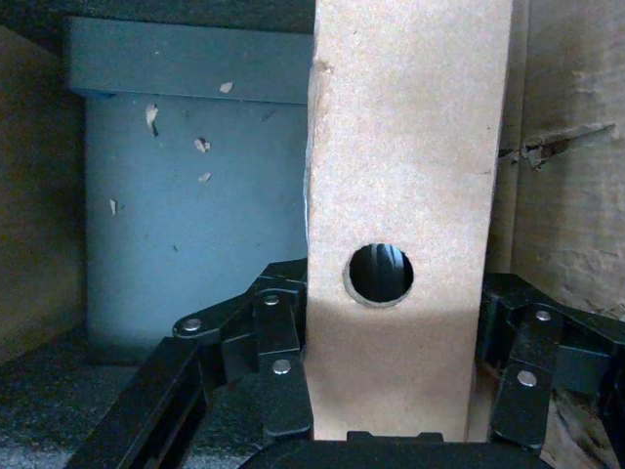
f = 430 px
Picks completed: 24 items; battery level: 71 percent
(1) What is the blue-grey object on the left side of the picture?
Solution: It appears to be a box.
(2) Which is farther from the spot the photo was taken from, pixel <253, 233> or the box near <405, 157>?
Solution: pixel <253, 233>
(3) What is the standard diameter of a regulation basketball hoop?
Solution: 18 inches (about 46 cm).
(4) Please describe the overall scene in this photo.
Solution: A black gripper with two jointed fingers is positioned around a plain brown cardboard piece that has a round hole in it. A blue-grey box-like object with small pale scraps on its surface lies to the left, and worn brown cardboard is visible along the right side.
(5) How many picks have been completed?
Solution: 24 items.
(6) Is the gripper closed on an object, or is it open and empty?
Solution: Closed on an object.
